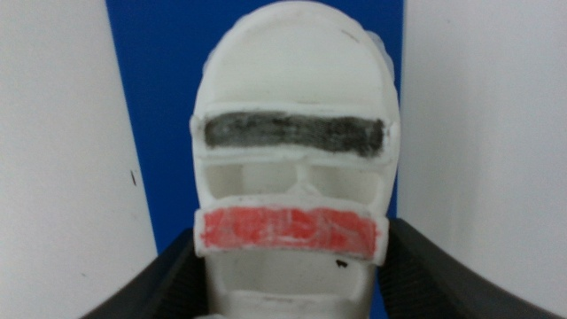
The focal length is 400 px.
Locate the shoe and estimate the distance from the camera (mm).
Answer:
(292, 89), 95 mm

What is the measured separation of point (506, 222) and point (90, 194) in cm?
18.3

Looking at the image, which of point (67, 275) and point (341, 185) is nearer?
point (341, 185)

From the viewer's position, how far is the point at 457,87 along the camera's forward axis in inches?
6.44

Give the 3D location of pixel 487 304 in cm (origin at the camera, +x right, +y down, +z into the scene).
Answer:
(3.7, 2.7, 7.3)

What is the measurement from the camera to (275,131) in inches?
3.63

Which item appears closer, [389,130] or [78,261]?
[389,130]

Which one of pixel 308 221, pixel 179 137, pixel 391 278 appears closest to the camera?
pixel 308 221

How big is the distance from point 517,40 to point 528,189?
65 mm

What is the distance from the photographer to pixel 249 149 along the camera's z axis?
9.3 centimetres

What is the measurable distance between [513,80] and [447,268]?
11.0 cm

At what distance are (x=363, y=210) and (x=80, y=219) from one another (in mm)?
133

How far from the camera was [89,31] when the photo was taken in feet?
0.485

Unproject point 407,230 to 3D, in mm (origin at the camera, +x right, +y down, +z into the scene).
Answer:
(33, 19, 108)

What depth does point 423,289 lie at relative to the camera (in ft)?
0.298

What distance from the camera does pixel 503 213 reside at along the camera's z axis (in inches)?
7.16

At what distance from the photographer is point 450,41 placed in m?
0.158

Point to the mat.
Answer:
(156, 89)

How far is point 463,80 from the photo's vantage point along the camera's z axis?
16.3 centimetres
